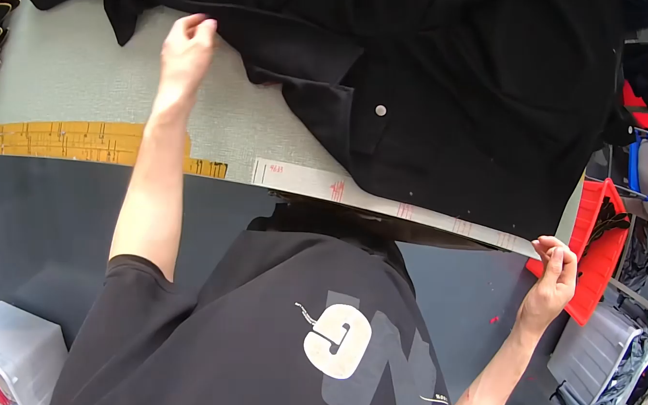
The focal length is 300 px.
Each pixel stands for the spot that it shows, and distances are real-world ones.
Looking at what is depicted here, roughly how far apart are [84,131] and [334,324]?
493 millimetres

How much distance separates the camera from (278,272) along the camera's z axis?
33.4 centimetres

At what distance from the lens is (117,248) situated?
0.845 ft

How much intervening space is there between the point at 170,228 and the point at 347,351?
0.23m

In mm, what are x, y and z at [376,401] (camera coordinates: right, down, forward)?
(52, 166, 211)

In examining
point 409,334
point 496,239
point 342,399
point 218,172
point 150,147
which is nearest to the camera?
point 342,399

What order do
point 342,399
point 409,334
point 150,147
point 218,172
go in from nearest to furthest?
point 342,399 < point 150,147 < point 409,334 < point 218,172

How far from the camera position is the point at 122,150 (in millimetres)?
389

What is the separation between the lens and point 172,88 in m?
0.27

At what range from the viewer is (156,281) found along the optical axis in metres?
0.26

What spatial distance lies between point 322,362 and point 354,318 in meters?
0.08

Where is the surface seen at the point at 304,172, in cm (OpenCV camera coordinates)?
(-2.8, -4.3, 42.7)

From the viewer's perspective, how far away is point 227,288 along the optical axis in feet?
1.12

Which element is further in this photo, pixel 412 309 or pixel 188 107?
pixel 412 309

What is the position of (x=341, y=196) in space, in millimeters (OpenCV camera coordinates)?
(25, -9, 436)

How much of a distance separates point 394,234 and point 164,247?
406 mm

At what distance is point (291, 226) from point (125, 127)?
334mm

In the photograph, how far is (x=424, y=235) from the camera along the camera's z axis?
54.5cm

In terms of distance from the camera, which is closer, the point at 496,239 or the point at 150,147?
the point at 150,147

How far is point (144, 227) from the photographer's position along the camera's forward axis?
0.27m

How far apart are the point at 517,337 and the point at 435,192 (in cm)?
24.5

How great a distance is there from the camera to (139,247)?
10.28 inches
